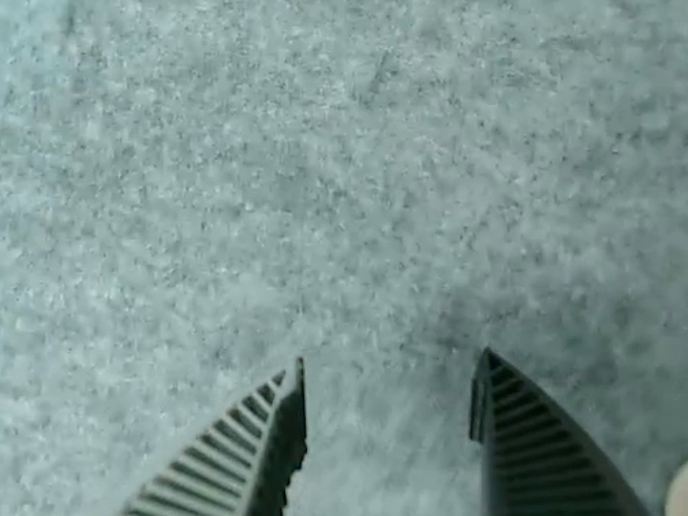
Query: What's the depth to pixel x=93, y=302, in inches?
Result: 7.0 in
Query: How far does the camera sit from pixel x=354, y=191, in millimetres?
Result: 173 mm
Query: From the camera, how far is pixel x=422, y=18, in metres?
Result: 0.172 m
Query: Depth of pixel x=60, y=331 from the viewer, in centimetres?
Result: 17.8 cm
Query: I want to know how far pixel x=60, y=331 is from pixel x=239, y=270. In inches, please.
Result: 2.1 in
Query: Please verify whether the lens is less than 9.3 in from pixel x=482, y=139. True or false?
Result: True
